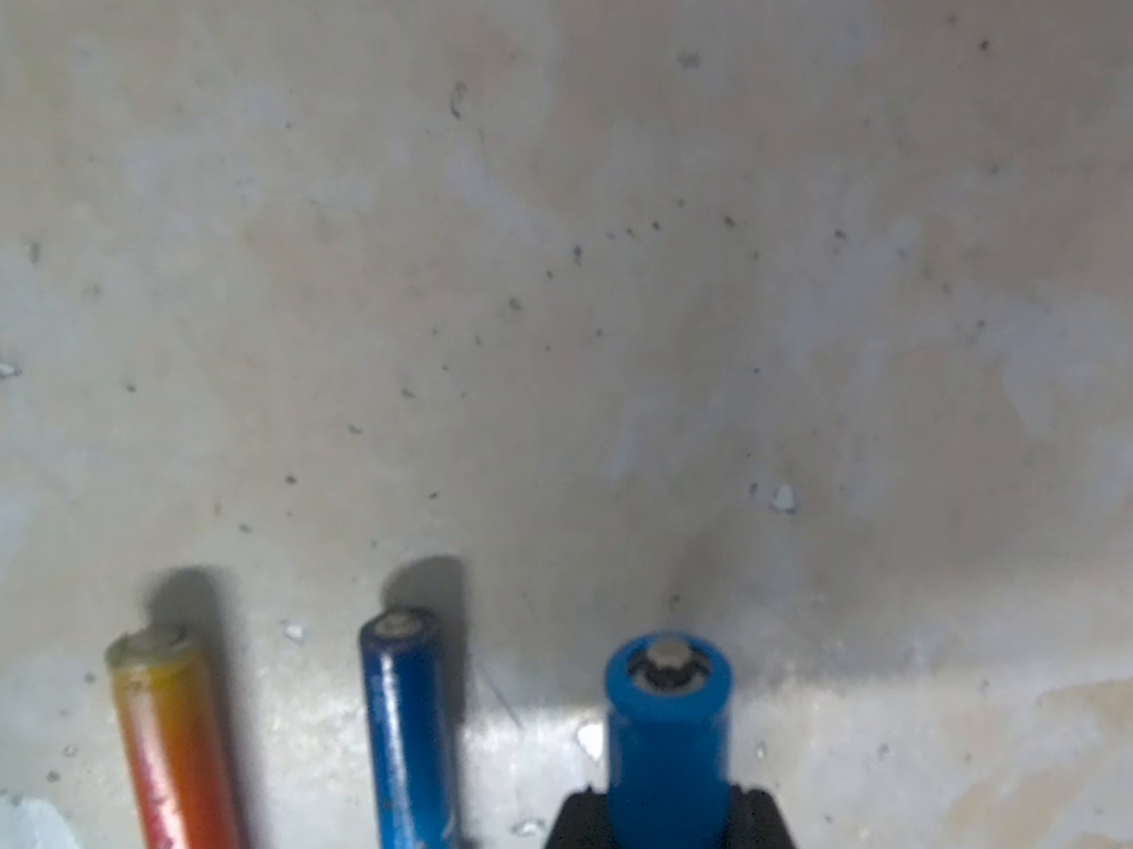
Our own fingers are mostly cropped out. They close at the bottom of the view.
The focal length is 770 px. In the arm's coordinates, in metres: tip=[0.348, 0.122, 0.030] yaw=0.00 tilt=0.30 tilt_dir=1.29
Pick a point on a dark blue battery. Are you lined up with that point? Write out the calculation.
Dark blue battery: pixel (412, 772)
Spot straight below the gripper: (636, 840)
Offset right in the picture ≈ -0.028 m
Offset up in the picture ≈ 0.005 m
Picture right, in the arm's axes = (cos(yaw), sin(yaw)) = (cos(0.00), sin(0.00)) = (1.000, 0.000)
Picture up, in the arm's axes = (-sin(yaw), cos(yaw)) = (0.000, 1.000)
Move = offset right * picture right + offset up * picture up = -0.028 * (1.000, 0.000) + 0.005 * (0.000, 1.000) = (-0.028, 0.005) m
Goal = tip + move = (0.348, 0.122) + (-0.028, 0.005) = (0.320, 0.127) m
Distance to move = sqrt((-0.028)^2 + 0.005^2) = 0.028 m
Lined up (within 0.02 m)? 0.028 >= 0.02, so no
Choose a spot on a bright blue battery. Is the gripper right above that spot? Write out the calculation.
Bright blue battery: pixel (667, 723)
Spot straight below the gripper: (636, 840)
Offset right in the picture ≈ 0.002 m
Offset up in the picture ≈ 0.024 m
Picture right, in the arm's axes = (cos(yaw), sin(yaw)) = (cos(0.00), sin(0.00)) = (1.000, 0.000)
Picture up, in the arm's axes = (-sin(yaw), cos(yaw)) = (0.000, 1.000)
Move = offset right * picture right + offset up * picture up = 0.002 * (1.000, 0.000) + 0.024 * (0.000, 1.000) = (0.002, 0.024) m
Goal = tip + move = (0.348, 0.122) + (0.002, 0.024) = (0.350, 0.146) m
Distance to move = sqrt(0.002^2 + 0.024^2) = 0.024 m
Lined up (within 0.02 m)? 0.024 >= 0.02, so no
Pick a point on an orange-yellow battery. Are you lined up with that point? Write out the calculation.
Orange-yellow battery: pixel (180, 791)
Spot straight below the gripper: (636, 840)
Offset right in the picture ≈ -0.057 m
Offset up in the picture ≈ 0.004 m
Picture right, in the arm's axes = (cos(yaw), sin(yaw)) = (cos(0.00), sin(0.00)) = (1.000, 0.000)
Picture up, in the arm's axes = (-sin(yaw), cos(yaw)) = (0.000, 1.000)
Move = offset right * picture right + offset up * picture up = -0.057 * (1.000, 0.000) + 0.004 * (0.000, 1.000) = (-0.057, 0.004) m
Goal = tip + move = (0.348, 0.122) + (-0.057, 0.004) = (0.291, 0.126) m
Distance to move = sqrt((-0.057)^2 + 0.004^2) = 0.057 m
Lined up (within 0.02 m)? 0.057 >= 0.02, so no
